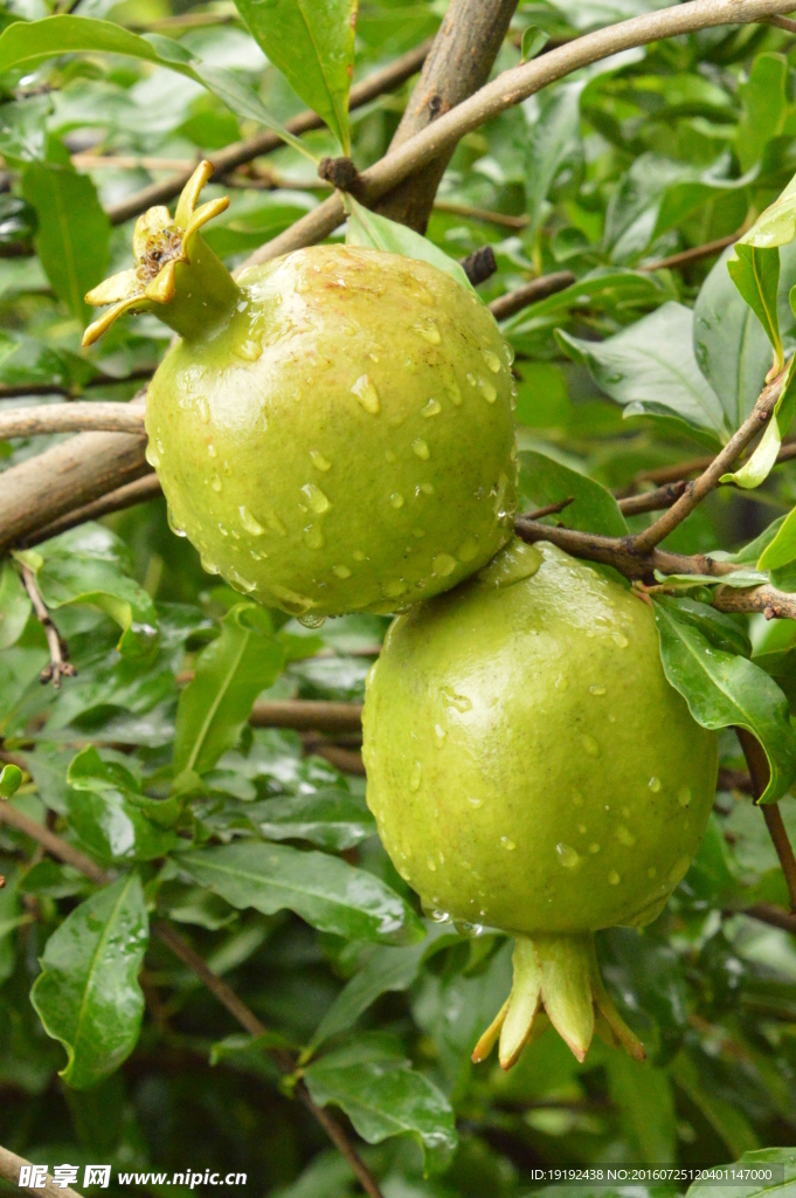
How far off is the spot at (61, 718) from whoever took this picture, in m?
I'd say 0.428 metres.
How far off is the green leaf seen at (304, 888) from whoever took this picture, in m?
I'd say 0.390 metres.
How far off is the upper pomegranate from whoever took this picture, in m?
I'd say 0.298 metres.
How far off is the green pomegranate fruit seen at (539, 775) from whoever took this picture, in m?
I'd say 0.313 metres.
How far off is the spot at (390, 746) from whoever took this picture, in m?
I'd say 0.331 metres.
How far off is the spot at (394, 473) from whoever took this picture, in m?
I'd say 0.302 metres.
The spot at (657, 998) — depth, in m?
It's 0.469 metres away.
